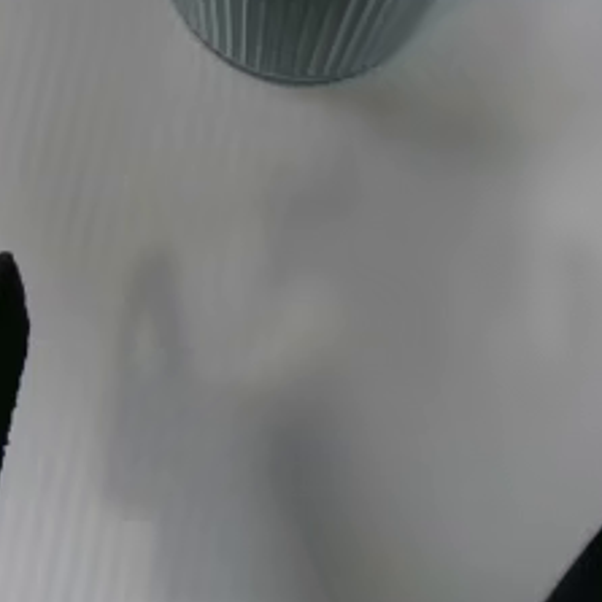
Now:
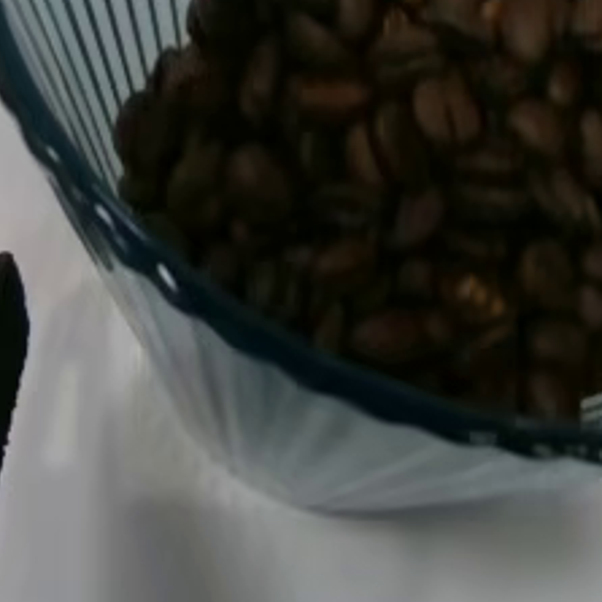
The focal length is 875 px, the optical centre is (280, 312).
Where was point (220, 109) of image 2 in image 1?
out of view
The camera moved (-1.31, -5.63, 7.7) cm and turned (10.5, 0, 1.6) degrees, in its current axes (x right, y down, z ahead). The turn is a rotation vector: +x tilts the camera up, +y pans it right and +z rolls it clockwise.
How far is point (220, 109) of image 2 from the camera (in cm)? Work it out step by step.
Same point in image 1: out of view, so can't triangulate
Depth by eye: about 11.1 cm
